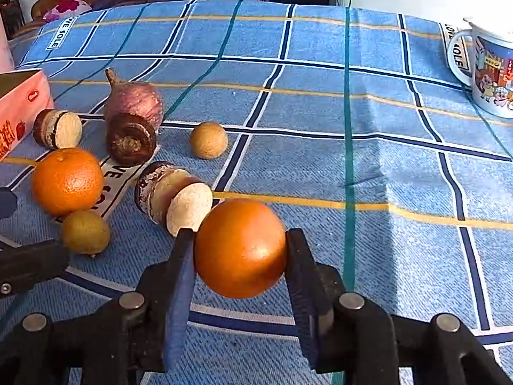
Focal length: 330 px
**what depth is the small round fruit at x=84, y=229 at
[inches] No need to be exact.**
The camera is 6 inches from the small round fruit at x=84, y=229.

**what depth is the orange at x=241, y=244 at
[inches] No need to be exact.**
The camera is 4 inches from the orange at x=241, y=244.

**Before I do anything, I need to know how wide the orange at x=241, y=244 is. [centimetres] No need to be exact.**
Around 3 centimetres across.

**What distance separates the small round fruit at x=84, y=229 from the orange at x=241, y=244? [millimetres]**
It comes to 94 millimetres.

